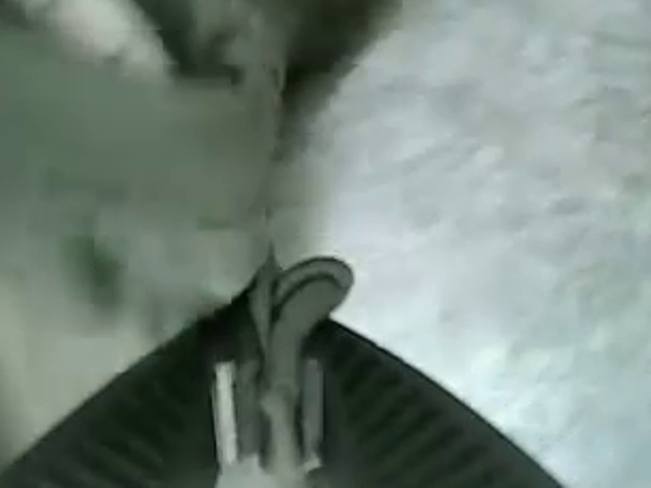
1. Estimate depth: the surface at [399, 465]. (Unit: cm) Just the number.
10.3
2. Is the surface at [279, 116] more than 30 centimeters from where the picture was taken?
Nope
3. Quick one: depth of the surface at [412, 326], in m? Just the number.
0.183
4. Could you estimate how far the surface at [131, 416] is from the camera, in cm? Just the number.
11.1
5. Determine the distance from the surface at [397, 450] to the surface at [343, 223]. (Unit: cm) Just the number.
7.0
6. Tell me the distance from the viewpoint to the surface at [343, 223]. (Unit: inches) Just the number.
6.7
